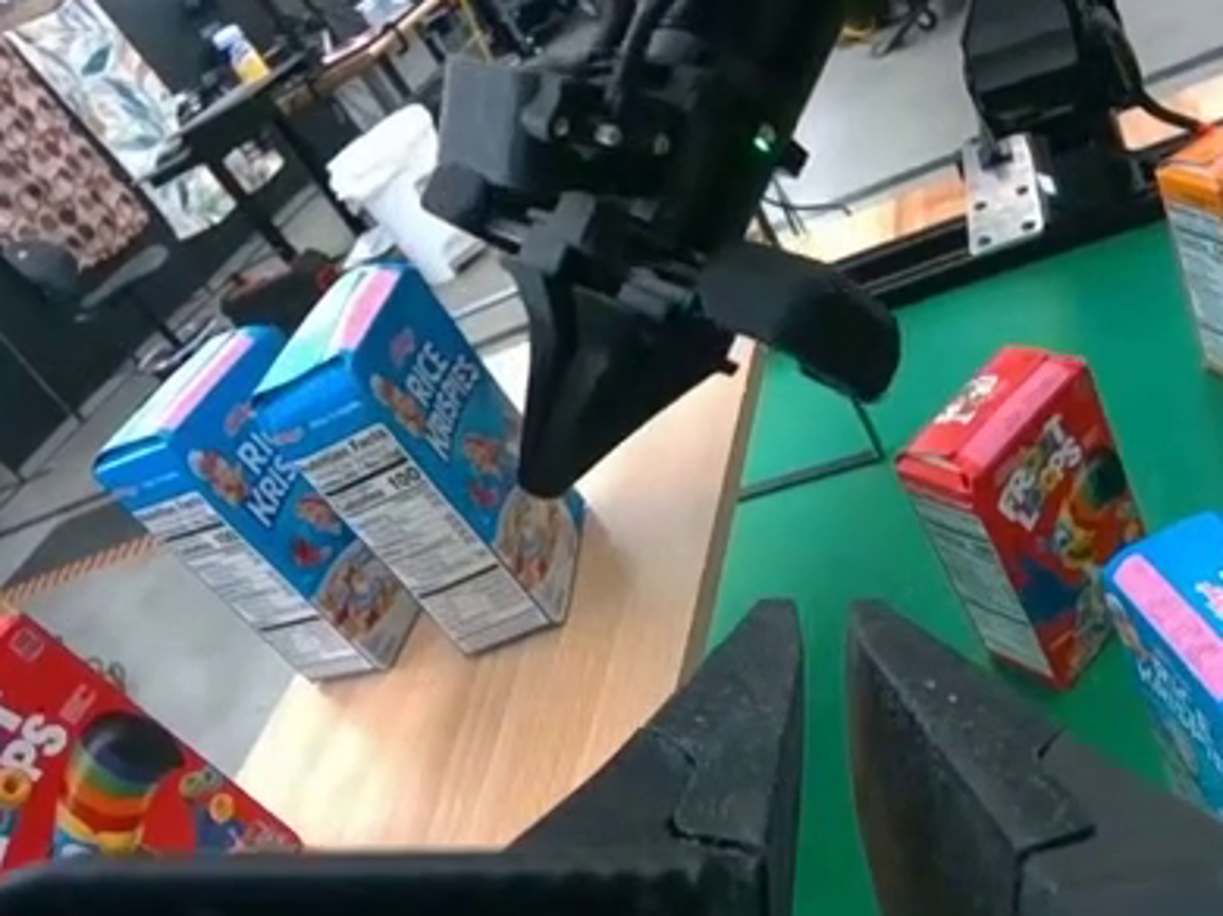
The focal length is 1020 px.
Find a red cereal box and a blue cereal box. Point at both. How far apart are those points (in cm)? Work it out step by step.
Red cereal box: at (1011, 472), depth ~ 37.1 cm
Blue cereal box: at (195, 472), depth ~ 34.0 cm
Difference in the image plane ~ 28.2 cm
Depth difference = 37.1 - 34.0 = 3.1 cm
Total distance = sqrt(difference in the image plane**2 + depth difference**2) = sqrt(28.2**2 + 3.1**2) = 28.4 cm
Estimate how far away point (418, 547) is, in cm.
34.4
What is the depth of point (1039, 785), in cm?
6.6
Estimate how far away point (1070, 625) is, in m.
0.411
